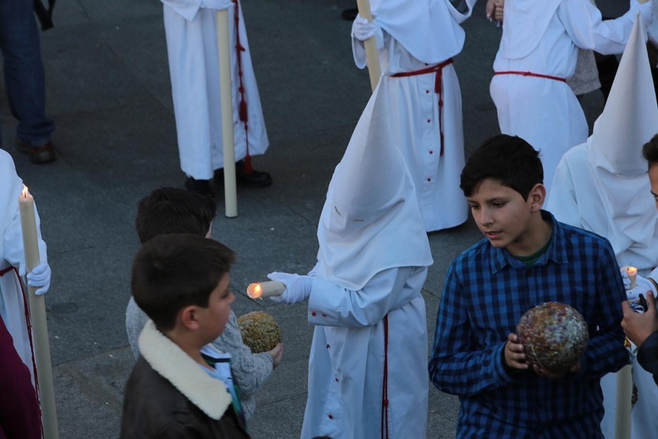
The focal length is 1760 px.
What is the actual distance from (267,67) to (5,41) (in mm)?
4152

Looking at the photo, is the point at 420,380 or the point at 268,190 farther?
the point at 268,190

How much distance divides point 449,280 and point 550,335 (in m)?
0.68

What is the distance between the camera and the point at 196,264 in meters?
3.93

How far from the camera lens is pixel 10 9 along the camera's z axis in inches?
464

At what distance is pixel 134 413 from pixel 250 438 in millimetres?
432

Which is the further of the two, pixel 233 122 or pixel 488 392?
pixel 233 122

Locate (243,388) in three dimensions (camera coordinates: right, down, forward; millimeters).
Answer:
(-250, 497, 5164)

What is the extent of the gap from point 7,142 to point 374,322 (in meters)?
7.62

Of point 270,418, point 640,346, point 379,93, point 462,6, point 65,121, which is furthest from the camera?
point 65,121

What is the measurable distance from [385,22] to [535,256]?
208 inches

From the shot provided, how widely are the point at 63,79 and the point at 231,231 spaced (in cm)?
483

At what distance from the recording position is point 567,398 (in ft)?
16.1

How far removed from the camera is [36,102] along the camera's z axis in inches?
483

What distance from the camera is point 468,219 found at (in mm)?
11362

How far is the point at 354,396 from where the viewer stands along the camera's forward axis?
20.6 ft

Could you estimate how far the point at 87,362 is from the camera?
8630mm

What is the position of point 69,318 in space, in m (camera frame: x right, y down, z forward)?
(-1.37, 0.52, 9.30)

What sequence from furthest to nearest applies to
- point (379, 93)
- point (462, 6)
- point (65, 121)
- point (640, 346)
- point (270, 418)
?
point (65, 121)
point (462, 6)
point (270, 418)
point (379, 93)
point (640, 346)

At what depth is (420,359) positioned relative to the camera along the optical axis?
632 cm

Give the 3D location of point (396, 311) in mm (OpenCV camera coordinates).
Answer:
(236, 322, 6145)

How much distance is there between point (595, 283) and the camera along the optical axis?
4.88 m
